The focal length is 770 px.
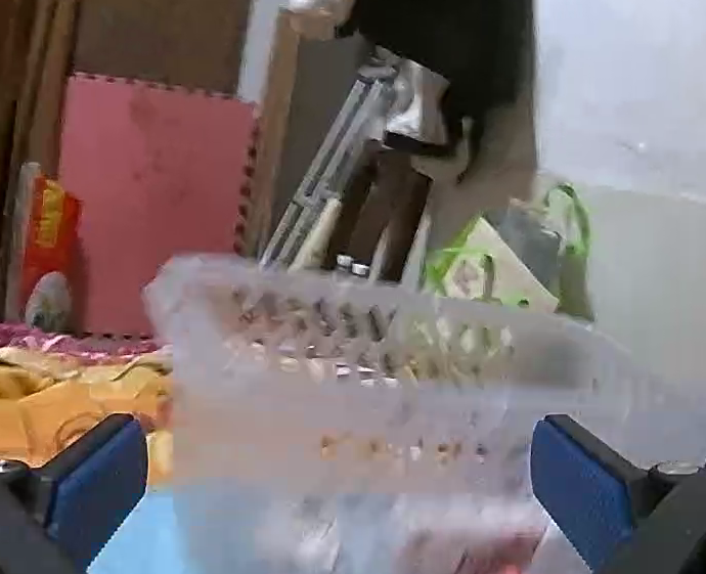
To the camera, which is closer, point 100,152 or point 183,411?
point 183,411

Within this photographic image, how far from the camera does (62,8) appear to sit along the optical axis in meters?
2.414

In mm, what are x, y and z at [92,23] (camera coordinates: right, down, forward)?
(-956, -963, 2577)

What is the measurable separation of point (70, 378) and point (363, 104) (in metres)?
1.147

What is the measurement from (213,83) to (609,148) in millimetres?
1970

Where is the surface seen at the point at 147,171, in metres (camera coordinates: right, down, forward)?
(-0.751, -0.420, 2.713)

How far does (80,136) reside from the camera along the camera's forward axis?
2.582 m

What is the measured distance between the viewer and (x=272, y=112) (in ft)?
9.468

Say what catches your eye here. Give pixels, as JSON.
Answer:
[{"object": "clear slotted basket", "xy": [389, 346]}]

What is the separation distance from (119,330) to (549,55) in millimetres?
1992

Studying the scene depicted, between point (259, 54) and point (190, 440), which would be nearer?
point (190, 440)

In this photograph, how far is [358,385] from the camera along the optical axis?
266mm

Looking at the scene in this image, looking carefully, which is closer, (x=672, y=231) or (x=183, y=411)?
(x=183, y=411)

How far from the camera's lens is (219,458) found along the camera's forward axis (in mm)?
284

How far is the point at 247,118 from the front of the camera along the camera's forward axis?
9.269 ft

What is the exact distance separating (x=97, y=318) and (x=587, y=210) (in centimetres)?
203.4

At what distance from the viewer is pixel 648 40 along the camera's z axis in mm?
1122

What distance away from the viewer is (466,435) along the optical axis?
28.5 cm
